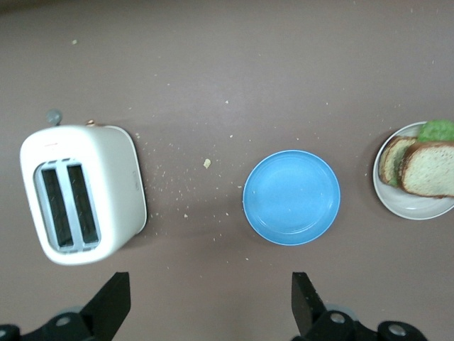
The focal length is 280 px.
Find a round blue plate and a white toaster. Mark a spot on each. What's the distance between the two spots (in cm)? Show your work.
Round blue plate: at (292, 192), depth ≈ 58.1 cm
White toaster: at (81, 172), depth ≈ 44.8 cm
Gap across the image ≈ 37.8 cm
Depth gap = 58.1 − 44.8 = 13.3 cm
Total distance = √(gap across the image² + depth gap²) = √(37.8² + 13.3²) = 40.1 cm
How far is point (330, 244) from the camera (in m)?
0.599
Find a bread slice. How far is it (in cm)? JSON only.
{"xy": [426, 170], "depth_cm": 51.8}
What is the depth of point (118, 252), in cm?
60.9
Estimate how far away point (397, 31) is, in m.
0.544
